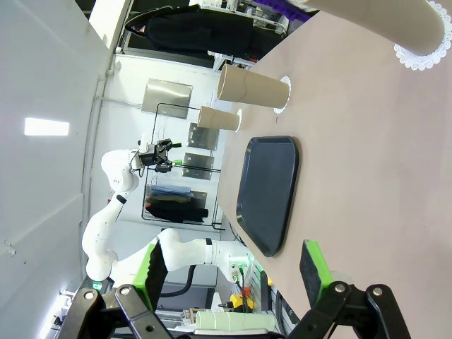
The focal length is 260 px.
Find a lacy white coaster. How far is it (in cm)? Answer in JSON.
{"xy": [413, 61], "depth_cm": 22.2}
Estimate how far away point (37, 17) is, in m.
1.522
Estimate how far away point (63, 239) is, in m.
3.255
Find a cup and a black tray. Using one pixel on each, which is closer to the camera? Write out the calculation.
Cup: pixel (244, 86), depth: about 53.9 cm
Black tray: pixel (270, 165), depth: about 60.8 cm
Depths: 53.9 < 60.8
Closer: cup
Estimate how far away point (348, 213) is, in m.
0.325
